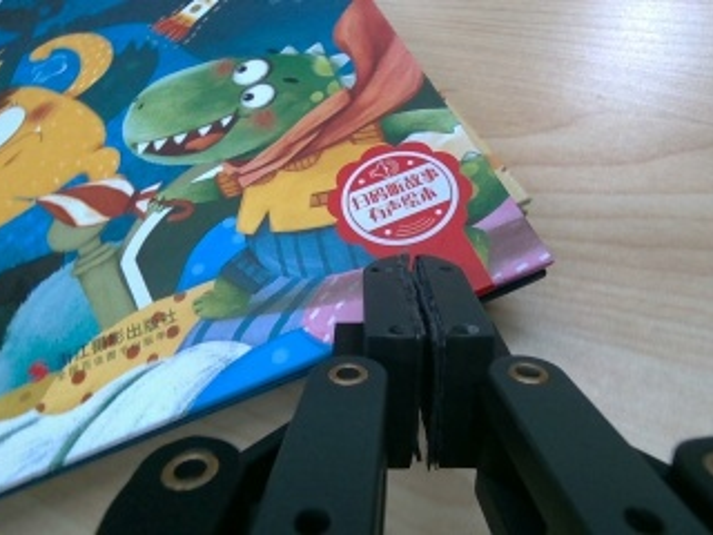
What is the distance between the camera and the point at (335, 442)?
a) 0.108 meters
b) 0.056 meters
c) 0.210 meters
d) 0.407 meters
b)
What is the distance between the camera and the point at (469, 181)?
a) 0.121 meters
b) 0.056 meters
a)
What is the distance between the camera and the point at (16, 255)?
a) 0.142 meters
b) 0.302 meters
a)
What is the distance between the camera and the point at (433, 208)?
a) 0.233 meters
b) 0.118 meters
b)
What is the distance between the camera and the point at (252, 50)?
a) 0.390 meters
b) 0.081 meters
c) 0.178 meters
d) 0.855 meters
c)
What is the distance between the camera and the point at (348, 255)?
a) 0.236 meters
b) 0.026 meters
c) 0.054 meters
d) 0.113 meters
d)
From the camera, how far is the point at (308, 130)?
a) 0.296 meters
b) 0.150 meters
b)
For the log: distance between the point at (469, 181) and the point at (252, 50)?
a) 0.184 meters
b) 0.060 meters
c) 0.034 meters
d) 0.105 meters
d)
